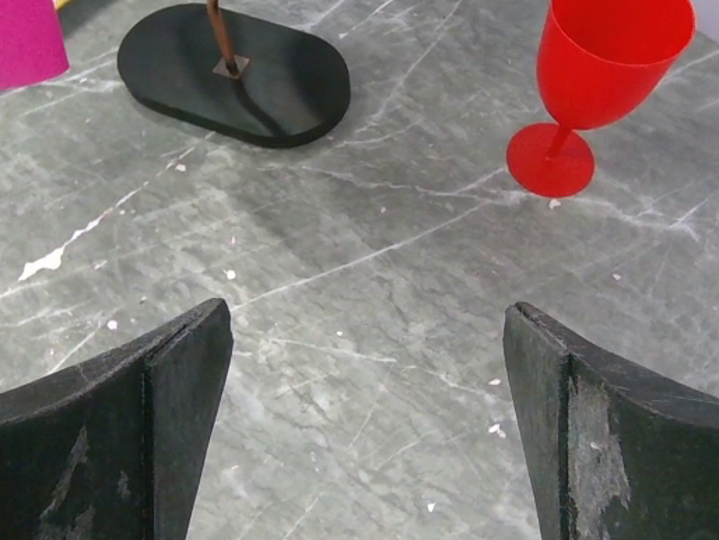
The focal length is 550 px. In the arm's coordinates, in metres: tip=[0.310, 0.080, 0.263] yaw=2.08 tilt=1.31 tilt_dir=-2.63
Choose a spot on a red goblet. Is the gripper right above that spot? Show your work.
Red goblet: at (621, 18)
Spot straight below the gripper: (386, 423)
Offset right in the image: about 0.154 m
Offset up in the image: about 0.236 m
Image right, in the arm's axes = (cos(yaw), sin(yaw)) = (cos(2.08), sin(2.08)) = (-0.487, 0.873)
Image up, in the arm's axes = (-sin(yaw), cos(yaw)) = (-0.873, -0.487)
Move = offset right * image right + offset up * image up = 0.154 * (-0.487, 0.873) + 0.236 * (-0.873, -0.487) = (-0.281, 0.020) m
Target = tip + move = (0.310, 0.080) + (-0.281, 0.020) = (0.029, 0.100) m
Length of the move = sqrt((-0.281)^2 + 0.020^2) = 0.282 m
Lined up (within 0.02 m)? 0.282 >= 0.02, so no
